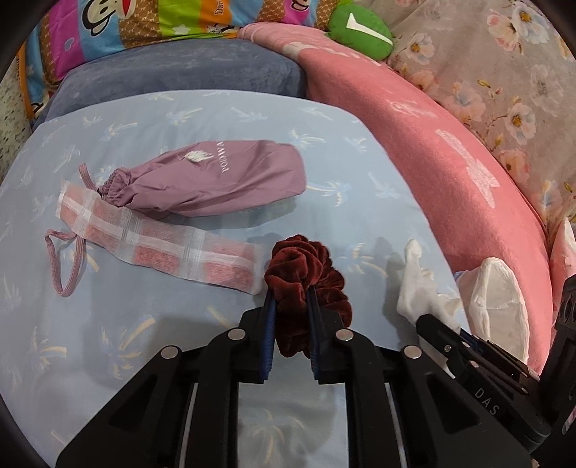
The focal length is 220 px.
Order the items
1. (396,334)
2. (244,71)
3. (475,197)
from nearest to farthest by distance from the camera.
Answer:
1. (396,334)
2. (475,197)
3. (244,71)

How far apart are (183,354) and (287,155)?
15.2cm

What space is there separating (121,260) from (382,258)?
0.230m

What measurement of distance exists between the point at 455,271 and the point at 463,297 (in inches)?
6.58

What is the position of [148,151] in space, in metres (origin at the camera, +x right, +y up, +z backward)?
(-0.150, 0.088, -0.192)

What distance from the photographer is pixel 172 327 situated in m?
0.124

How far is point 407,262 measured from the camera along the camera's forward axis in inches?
6.78

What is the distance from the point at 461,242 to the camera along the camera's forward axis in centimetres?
33.8

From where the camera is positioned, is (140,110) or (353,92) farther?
(353,92)

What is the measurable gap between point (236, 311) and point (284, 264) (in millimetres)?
57

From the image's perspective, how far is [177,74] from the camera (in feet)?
1.142

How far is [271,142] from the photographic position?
0.613 ft

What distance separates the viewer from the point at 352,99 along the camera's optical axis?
43.7 centimetres

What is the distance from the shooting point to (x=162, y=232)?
14.5 centimetres

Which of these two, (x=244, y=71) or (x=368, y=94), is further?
(x=244, y=71)

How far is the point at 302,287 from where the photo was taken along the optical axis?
0.377ft

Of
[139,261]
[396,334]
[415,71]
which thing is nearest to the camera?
[139,261]

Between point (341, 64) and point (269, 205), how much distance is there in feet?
1.706

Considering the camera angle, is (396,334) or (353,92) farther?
(353,92)

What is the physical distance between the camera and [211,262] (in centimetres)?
15.1

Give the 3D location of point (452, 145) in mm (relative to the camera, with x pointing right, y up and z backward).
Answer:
(380, 208, -382)

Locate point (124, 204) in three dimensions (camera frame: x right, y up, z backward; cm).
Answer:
(-12.4, 2.2, -13.4)

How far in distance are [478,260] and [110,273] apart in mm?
542
